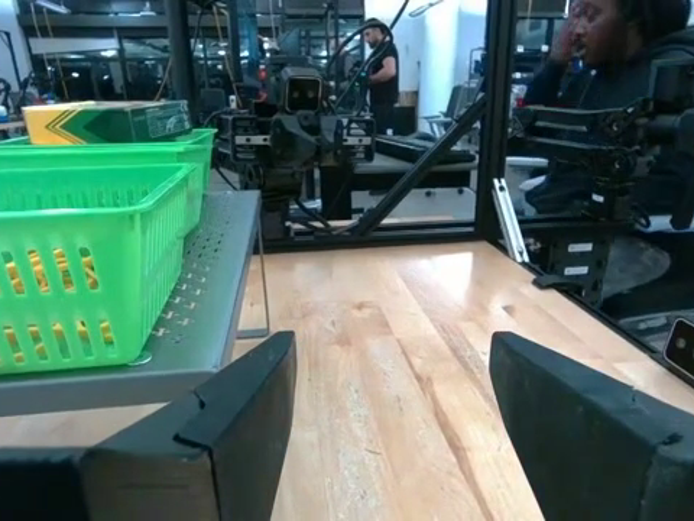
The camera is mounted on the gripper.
(1) For this image, is the camera closer to pixel column 26, row 39 or not, when compared with pixel column 182, row 366?
Solution: No
(2) For this image, is the camera closer to pixel column 545, row 151 or not, when compared with pixel column 250, row 337?
Solution: No
(3) For this image, is the camera closer to pixel column 73, row 126 or not, when compared with pixel column 461, row 290?
Solution: Yes
(4) Work out how far pixel column 357, row 427 is from the camera's viewpoint. Report lengths in millimeters. Just the number.
Solution: 359
(5) How far is pixel column 357, row 427 from pixel column 250, row 337 (millimeters)? Just the number.
Solution: 181
